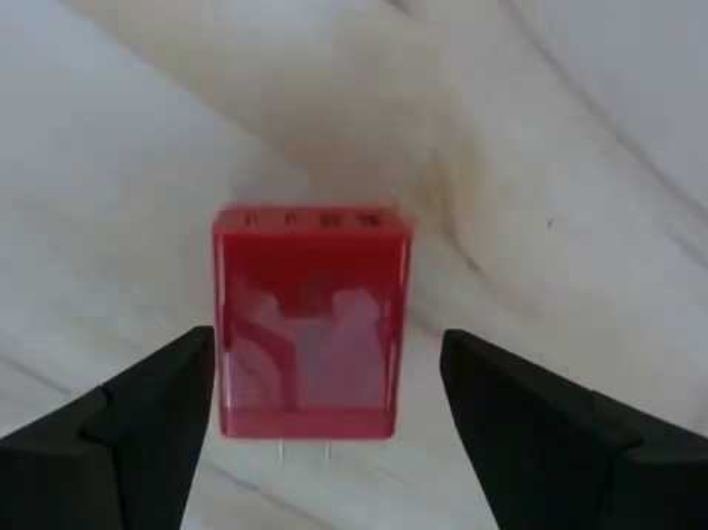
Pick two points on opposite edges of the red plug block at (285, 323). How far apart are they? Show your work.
True span ≈ 3.9 cm
Opposite edges: (218, 323), (402, 323)
Apparent span = 402 - 218 = 184 px
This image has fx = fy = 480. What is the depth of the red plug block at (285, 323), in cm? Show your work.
Distance = focal length × true span / apparent span = 480 × 3.9 / 184 = 10.2 cm
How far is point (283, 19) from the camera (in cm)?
10.8
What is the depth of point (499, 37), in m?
0.109
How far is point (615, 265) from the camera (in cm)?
12.8
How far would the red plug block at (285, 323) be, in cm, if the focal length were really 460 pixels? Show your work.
Distance = focal length × true span / apparent span = 460 × 3.9 / 184 = 9.8 cm
